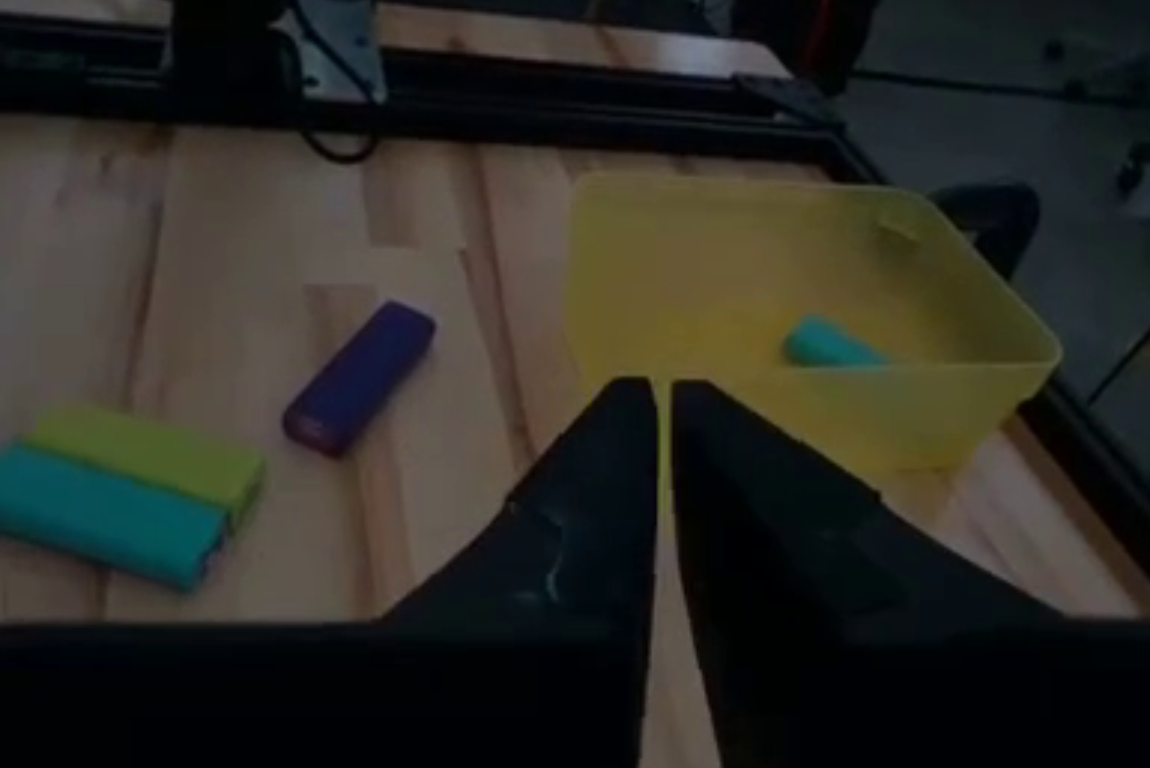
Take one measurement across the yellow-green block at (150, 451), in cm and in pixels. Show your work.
True size ≈ 7.4 cm
Opposite edges: (52, 412), (255, 493)
Size in the image = √((255 - 52)² + (493 - 412)²) = 219 px
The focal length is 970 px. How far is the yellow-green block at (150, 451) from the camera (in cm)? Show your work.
Depth = focal length × true size / size in the image = 970 × 7.4 / 219 = 32.8 cm
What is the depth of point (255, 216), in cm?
45.4
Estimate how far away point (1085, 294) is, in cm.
221.2
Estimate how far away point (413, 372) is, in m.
0.394
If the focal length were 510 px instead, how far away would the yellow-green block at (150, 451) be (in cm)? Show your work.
Depth = focal length × true size / size in the image = 510 × 7.4 / 219 = 17.2 cm
